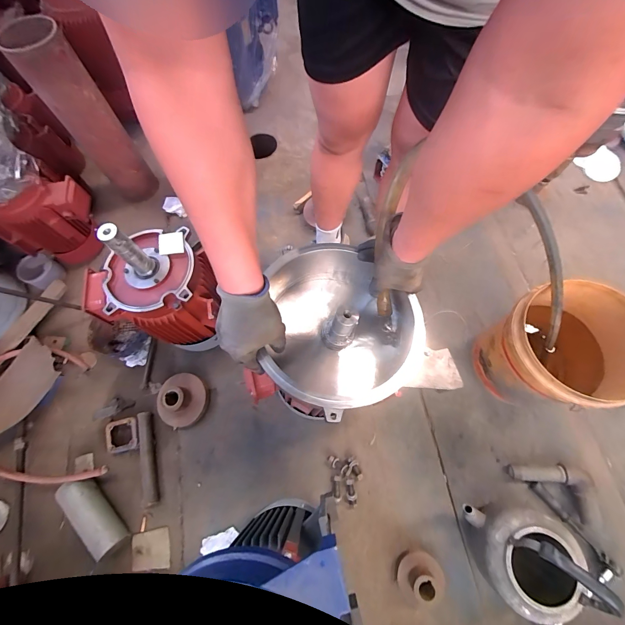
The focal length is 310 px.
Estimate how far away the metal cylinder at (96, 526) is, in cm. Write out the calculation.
Endpoints: (64, 483), (110, 550)
True span ≈ 23.4 cm
Span in the image = sqrt((110 - 64)^2 + (550 - 483)^2) = 81 px
Depth = focal length * true span / span in the image = 310 * 23.4 / 81 = 89.6 cm
